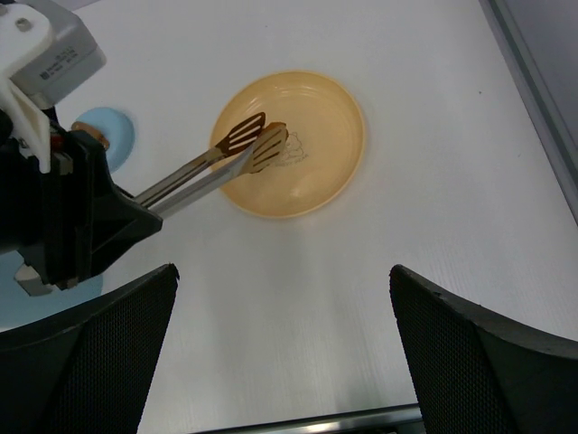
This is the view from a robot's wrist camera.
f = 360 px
Prompt: How far away is the yellow plate at pixel x=318, y=163 from the hand's fingertips (mm)?
Response: 307 mm

